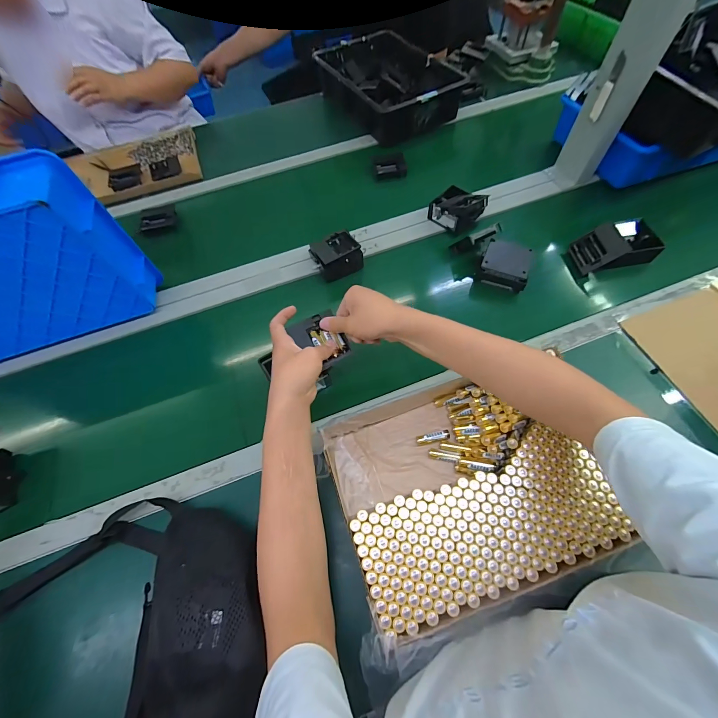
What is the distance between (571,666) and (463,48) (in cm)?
144.4

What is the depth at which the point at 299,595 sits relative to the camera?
34.3 cm

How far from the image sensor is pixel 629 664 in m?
0.196

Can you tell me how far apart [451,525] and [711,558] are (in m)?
0.227

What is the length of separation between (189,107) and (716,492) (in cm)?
161.3

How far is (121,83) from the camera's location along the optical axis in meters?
0.857

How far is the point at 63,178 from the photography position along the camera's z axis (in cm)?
46.0

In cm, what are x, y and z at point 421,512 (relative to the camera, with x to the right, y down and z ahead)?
(7.8, 19.2, 39.8)

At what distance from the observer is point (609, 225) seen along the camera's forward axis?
598 mm

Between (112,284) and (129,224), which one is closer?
(112,284)

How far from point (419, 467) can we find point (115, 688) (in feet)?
1.485

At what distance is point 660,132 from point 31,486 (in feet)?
4.231

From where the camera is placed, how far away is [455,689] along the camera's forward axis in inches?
9.95

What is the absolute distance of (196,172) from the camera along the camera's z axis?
858 mm

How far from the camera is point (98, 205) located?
51.1 cm

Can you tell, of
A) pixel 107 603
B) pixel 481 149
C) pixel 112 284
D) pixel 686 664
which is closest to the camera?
pixel 686 664

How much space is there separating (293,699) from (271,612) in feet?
0.295

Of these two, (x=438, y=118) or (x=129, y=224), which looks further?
(x=438, y=118)

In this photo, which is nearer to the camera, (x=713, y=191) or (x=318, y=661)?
(x=318, y=661)

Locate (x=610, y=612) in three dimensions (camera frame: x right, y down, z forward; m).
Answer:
(0.185, 0.187, 0.235)

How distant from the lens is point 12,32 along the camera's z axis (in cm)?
87.8

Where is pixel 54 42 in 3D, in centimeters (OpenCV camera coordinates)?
(-86.6, -90.2, 90.8)

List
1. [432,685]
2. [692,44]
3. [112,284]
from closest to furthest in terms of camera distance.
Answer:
[432,685] → [112,284] → [692,44]
